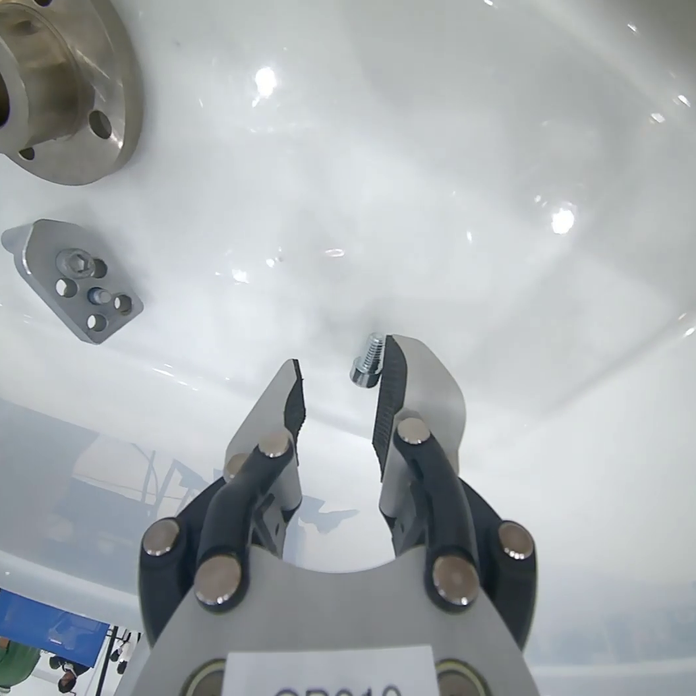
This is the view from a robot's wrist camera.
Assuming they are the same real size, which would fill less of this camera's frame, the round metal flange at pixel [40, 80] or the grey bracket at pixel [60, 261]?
the grey bracket
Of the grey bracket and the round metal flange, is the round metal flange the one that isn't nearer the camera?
no
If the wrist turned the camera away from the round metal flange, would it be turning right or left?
right
